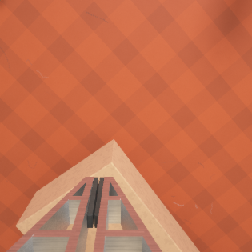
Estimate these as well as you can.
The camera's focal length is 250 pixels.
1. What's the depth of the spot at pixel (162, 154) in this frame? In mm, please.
About 226 mm
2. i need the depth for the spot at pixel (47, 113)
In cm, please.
About 21.3 cm
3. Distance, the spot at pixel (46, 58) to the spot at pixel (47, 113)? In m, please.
About 0.046 m
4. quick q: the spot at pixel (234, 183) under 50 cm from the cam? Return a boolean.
True
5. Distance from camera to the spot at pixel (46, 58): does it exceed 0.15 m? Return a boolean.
True
